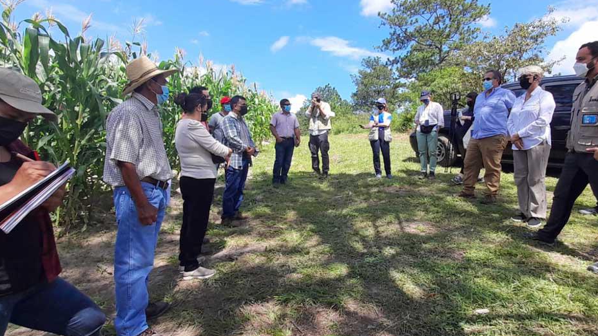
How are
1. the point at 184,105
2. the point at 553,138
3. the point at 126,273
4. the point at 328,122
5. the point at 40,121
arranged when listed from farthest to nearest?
the point at 328,122
the point at 553,138
the point at 40,121
the point at 184,105
the point at 126,273

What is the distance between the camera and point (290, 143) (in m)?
6.56

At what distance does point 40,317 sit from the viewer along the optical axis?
1548 mm

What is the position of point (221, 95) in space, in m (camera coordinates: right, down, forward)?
(-1.96, -1.86, 8.77)

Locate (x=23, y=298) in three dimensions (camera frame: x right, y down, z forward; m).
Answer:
(-1.13, 0.54, 1.49)

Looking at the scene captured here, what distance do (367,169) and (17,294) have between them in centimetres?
708

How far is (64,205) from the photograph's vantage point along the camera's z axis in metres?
4.15

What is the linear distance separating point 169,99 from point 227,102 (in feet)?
5.87

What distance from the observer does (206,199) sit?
3.02m

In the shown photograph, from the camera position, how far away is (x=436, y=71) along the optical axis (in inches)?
865

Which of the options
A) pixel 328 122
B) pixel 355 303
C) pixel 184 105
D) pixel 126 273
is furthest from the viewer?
pixel 328 122

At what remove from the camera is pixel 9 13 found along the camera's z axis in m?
3.79

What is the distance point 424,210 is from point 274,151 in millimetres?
7717

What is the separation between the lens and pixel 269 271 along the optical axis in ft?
10.4

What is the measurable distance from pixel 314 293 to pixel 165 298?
3.94 feet

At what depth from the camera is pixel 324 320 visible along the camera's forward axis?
7.79 feet

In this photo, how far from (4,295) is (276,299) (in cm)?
169

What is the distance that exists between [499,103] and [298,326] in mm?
3948

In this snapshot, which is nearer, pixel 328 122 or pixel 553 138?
pixel 553 138

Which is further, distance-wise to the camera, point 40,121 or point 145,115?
point 40,121

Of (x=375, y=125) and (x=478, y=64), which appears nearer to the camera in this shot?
(x=375, y=125)

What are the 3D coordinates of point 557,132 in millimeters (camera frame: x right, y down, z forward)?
(4409, -611, 5448)

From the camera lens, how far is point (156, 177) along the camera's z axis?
84.1 inches
